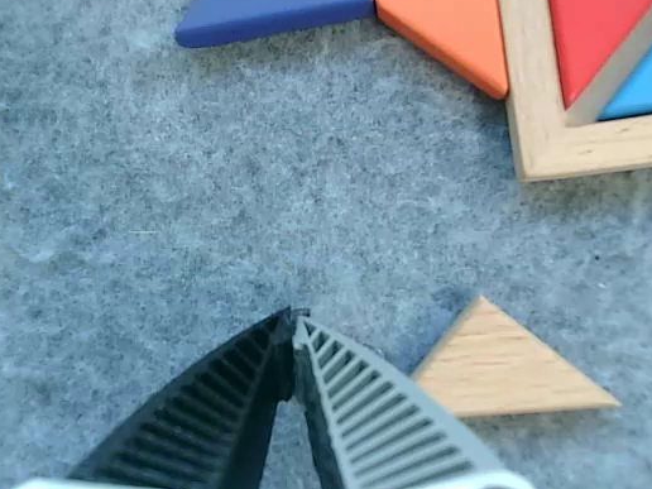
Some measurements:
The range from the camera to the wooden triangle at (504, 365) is 5 inches.
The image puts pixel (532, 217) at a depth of 5 inches.
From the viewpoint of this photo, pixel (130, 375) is 5 inches away.
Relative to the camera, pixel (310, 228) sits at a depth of 5 inches.
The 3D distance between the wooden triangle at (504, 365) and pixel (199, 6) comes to 4 inches.
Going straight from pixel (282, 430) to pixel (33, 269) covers 3 inches.
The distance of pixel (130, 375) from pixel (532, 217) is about 4 inches.
